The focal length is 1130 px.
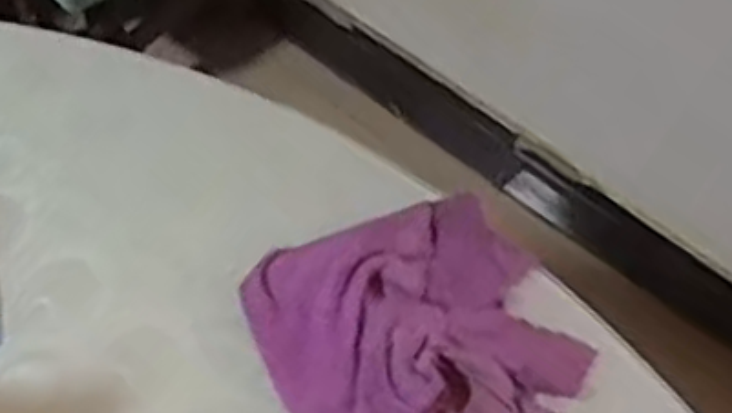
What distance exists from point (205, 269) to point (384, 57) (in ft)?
3.359

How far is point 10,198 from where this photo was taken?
0.694 metres

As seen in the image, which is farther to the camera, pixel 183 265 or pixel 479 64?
pixel 479 64

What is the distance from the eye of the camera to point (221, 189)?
686 millimetres

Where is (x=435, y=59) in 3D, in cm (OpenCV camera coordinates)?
(9.5, -20.3, 157.0)

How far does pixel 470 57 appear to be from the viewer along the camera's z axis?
151.6 cm

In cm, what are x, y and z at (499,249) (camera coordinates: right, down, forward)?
(7.9, 2.6, 68.1)

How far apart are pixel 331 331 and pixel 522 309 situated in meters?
0.115

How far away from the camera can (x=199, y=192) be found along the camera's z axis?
683mm

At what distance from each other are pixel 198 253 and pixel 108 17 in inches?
37.41

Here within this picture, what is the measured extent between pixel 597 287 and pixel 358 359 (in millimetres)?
1003

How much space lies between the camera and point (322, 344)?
2.076 feet

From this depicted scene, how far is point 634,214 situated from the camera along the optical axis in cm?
147.2

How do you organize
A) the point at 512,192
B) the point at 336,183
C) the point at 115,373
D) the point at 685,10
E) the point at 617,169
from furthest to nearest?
the point at 512,192
the point at 617,169
the point at 685,10
the point at 336,183
the point at 115,373

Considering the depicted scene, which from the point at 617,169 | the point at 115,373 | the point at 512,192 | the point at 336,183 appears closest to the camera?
the point at 115,373

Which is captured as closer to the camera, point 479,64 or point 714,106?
point 714,106

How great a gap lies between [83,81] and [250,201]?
0.158 metres

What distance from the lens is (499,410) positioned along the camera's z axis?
623mm

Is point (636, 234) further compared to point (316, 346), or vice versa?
point (636, 234)

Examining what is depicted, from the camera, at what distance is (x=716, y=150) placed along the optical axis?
131.0 centimetres

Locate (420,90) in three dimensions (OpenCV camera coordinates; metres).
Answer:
(0.078, -0.166, 1.626)

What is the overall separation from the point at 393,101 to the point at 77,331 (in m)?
1.088

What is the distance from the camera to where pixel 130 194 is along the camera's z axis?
687 mm
